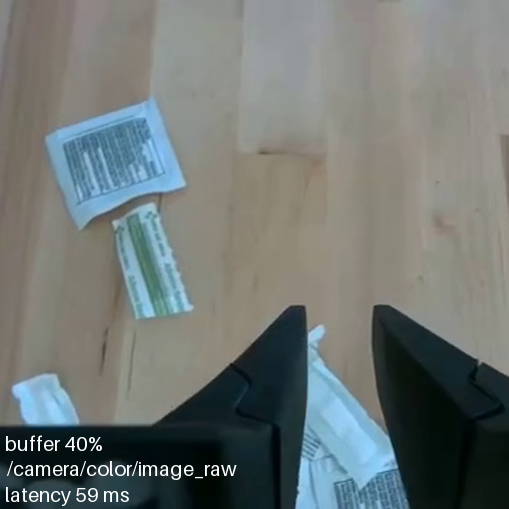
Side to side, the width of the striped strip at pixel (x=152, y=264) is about 23 millimetres.
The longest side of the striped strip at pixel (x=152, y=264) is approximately 51 millimetres.
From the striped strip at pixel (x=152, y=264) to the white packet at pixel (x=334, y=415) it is 103 millimetres.
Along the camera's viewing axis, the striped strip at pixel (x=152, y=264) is 207 millimetres out.
